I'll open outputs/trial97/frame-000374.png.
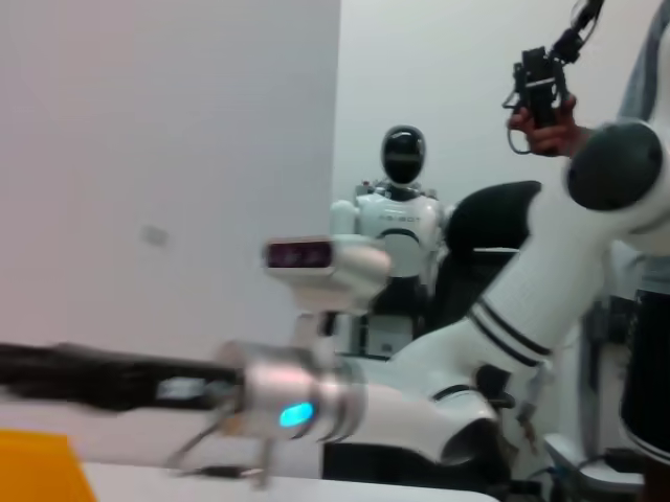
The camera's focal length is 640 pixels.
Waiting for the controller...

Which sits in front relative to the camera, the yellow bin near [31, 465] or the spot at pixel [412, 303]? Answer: The yellow bin near [31, 465] is nearer the lens.
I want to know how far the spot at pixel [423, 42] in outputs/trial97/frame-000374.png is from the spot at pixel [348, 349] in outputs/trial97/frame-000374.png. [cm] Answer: Approximately 125 cm.
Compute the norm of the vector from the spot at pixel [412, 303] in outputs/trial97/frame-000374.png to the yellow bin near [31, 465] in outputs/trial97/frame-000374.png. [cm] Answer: They're about 202 cm apart.
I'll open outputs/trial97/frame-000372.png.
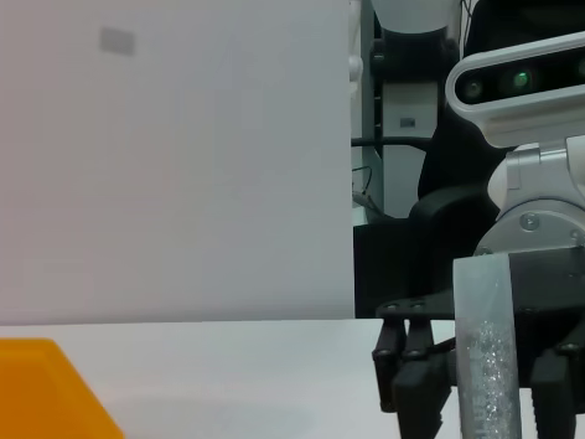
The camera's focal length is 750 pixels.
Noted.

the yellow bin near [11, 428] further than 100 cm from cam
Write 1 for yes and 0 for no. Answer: 0
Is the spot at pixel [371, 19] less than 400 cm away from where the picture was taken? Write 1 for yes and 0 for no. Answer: 1
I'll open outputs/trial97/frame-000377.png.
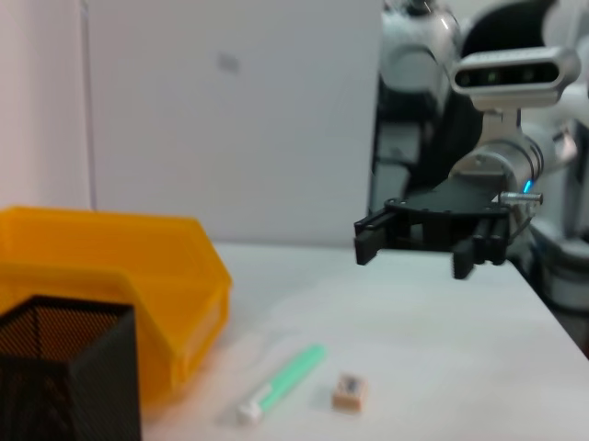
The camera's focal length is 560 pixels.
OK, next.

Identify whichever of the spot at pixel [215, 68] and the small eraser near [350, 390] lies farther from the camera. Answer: The spot at pixel [215, 68] lies farther out.
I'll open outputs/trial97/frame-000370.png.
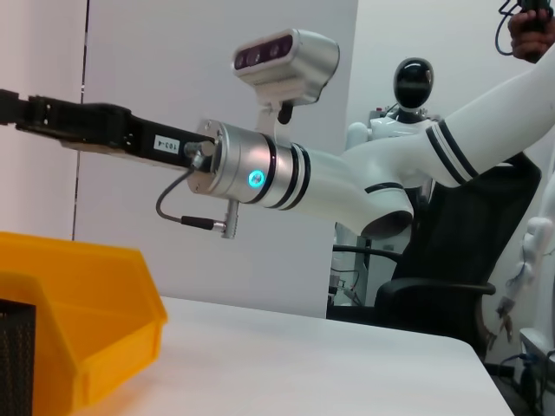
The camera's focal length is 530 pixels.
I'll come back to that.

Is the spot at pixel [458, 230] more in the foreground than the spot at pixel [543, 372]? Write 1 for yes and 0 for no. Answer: 1
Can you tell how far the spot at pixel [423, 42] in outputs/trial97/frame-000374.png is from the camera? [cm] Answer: 251 cm from the camera.
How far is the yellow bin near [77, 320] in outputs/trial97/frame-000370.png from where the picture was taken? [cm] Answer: Looks like 50 cm.
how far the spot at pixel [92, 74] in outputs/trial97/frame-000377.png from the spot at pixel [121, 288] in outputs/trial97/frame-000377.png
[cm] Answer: That's roughly 49 cm.
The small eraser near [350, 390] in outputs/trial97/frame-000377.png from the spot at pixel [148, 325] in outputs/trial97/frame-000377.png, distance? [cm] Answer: Best guess: 16 cm.
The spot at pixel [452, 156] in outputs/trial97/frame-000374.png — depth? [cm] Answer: 254 cm, roughly.
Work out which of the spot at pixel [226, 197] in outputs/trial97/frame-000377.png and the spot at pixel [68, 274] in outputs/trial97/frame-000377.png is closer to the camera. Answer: Closer: the spot at pixel [68, 274] in outputs/trial97/frame-000377.png
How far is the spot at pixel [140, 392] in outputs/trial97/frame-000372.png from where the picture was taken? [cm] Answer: 60 cm, roughly.
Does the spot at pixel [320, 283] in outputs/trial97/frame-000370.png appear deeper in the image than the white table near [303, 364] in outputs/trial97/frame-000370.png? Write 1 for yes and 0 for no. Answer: 1
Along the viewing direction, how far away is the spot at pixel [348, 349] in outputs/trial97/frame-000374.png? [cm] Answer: The spot at pixel [348, 349] in outputs/trial97/frame-000374.png sits about 254 cm away.
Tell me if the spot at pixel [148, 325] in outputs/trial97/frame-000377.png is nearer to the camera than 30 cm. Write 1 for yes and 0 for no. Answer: 0
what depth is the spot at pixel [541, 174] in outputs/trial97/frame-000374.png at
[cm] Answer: Roughly 258 cm.
